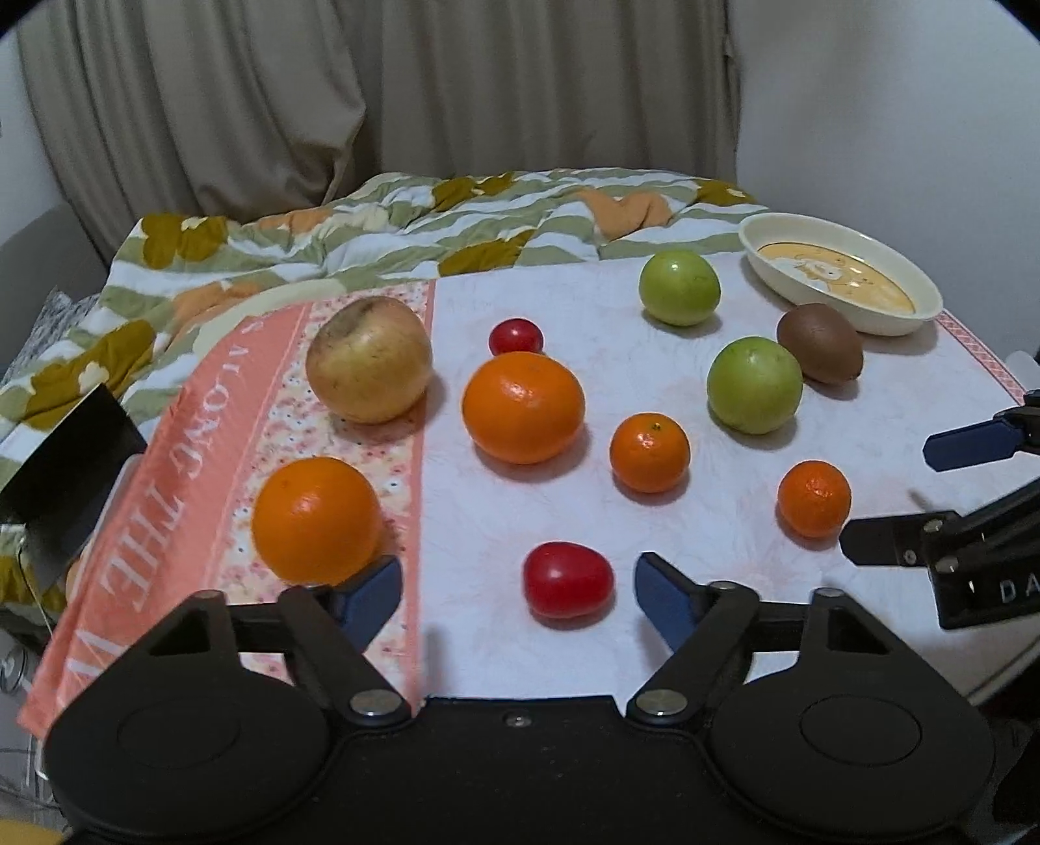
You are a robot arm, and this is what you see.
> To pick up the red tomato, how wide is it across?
roughly 3.5 cm
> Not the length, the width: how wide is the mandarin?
roughly 3.7 cm
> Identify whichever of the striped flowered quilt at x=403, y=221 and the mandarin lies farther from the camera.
the striped flowered quilt
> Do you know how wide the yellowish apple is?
roughly 6.9 cm
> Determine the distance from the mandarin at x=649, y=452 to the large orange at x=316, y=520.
roughly 14.3 cm
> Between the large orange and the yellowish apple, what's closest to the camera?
the large orange
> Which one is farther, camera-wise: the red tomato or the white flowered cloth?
the white flowered cloth
